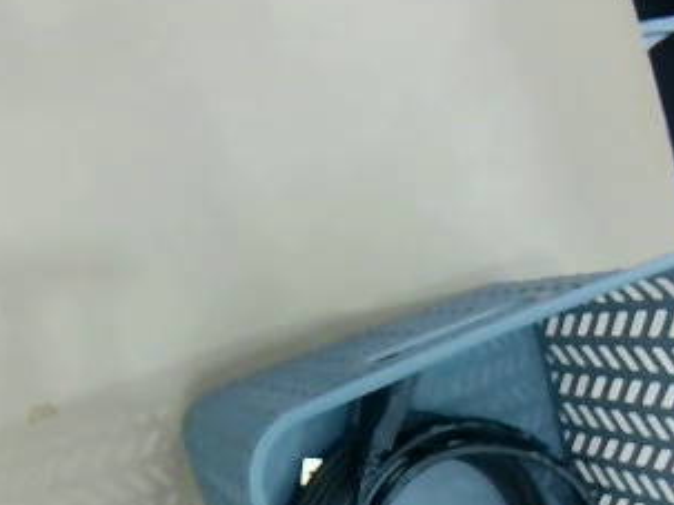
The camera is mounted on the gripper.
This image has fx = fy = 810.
viewer distance to the spot at x=652, y=172: 48.4 cm.
depth to the spot at x=214, y=61: 37.3 cm.
sensor-to-spot at x=67, y=23 distance: 34.6 cm.
camera-to-spot at x=187, y=437 distance: 35.3 cm.
the spot at x=65, y=483 depth value: 33.3 cm.
distance from camera to the spot at x=583, y=290: 30.2 cm.
distance camera to the spot at x=183, y=394: 35.7 cm.
distance between the spot at x=583, y=290 and the spot at x=65, y=483: 23.5 cm.
